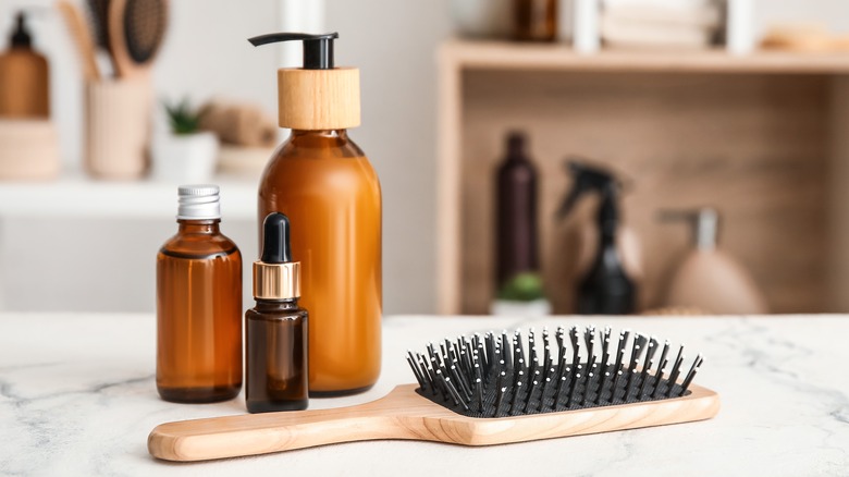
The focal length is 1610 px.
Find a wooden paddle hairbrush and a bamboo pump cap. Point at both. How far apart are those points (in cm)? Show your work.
Wooden paddle hairbrush: at (479, 396), depth ≈ 69.4 cm
Bamboo pump cap: at (315, 86), depth ≈ 73.7 cm
Difference across the image ≈ 15.6 cm
Depth difference = 73.7 - 69.4 = 4.3 cm
Distance = sqrt(difference across the image^2 + depth difference^2) = sqrt(15.6^2 + 4.3^2) = 16.2 cm
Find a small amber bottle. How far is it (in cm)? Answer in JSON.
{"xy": [198, 305], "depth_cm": 73.4}
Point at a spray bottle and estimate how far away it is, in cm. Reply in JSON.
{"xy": [606, 248], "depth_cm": 156.1}
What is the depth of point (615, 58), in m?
1.439
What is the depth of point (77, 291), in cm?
176.2
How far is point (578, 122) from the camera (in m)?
1.682
